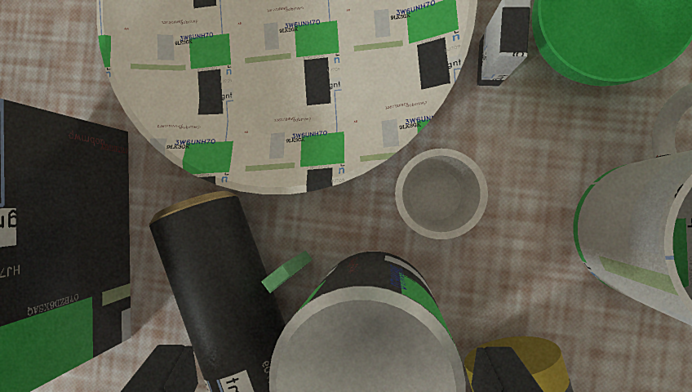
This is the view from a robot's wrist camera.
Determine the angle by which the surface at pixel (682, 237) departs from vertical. approximately 90 degrees
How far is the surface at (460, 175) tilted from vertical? approximately 17 degrees
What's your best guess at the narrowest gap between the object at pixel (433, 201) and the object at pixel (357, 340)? approximately 2.0 cm
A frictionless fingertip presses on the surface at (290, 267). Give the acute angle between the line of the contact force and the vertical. approximately 89 degrees
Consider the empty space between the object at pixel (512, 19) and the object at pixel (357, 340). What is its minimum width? approximately 11.8 cm
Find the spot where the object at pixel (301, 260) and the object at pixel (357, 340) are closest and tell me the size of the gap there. approximately 1.4 cm
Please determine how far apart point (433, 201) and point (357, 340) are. approximately 12.0 cm
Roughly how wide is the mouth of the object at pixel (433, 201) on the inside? approximately 4.2 cm
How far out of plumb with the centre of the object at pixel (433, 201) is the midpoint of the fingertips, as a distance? approximately 6.9 cm
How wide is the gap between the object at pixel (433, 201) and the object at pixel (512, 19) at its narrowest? approximately 4.9 cm
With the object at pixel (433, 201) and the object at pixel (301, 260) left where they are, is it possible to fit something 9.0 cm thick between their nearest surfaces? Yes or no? no
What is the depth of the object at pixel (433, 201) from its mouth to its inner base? approximately 2.8 cm
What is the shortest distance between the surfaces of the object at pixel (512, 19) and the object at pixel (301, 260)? approximately 15.1 cm
